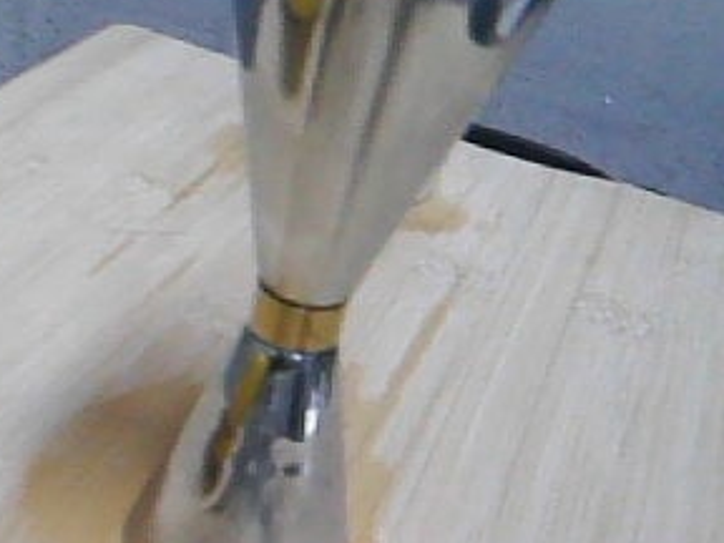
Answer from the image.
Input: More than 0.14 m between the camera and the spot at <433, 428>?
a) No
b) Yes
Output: b) Yes
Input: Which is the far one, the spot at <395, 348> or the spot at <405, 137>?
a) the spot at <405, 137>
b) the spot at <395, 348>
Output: b) the spot at <395, 348>
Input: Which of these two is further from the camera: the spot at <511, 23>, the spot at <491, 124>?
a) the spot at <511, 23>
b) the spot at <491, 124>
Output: b) the spot at <491, 124>
